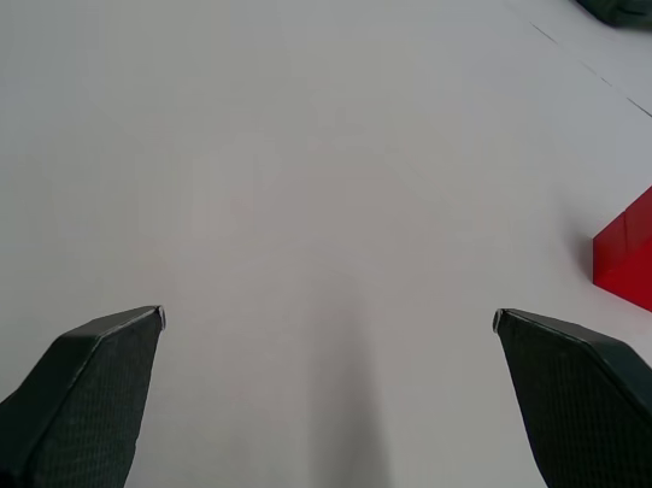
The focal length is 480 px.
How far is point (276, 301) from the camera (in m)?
0.160
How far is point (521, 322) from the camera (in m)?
0.090
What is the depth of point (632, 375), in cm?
6.5
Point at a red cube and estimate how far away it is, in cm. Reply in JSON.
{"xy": [647, 251], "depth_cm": 18.3}
